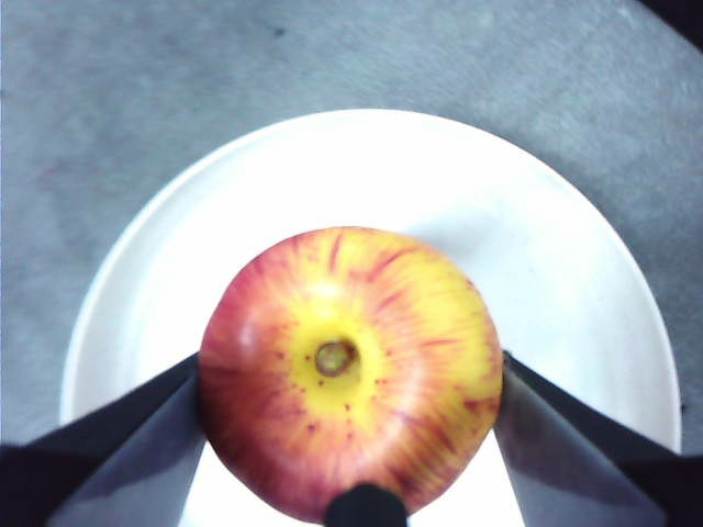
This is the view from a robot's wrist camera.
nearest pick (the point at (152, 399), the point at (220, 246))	The point at (152, 399)
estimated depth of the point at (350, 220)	19cm
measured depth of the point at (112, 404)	8cm
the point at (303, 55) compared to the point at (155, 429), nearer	The point at (155, 429)
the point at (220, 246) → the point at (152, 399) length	10cm
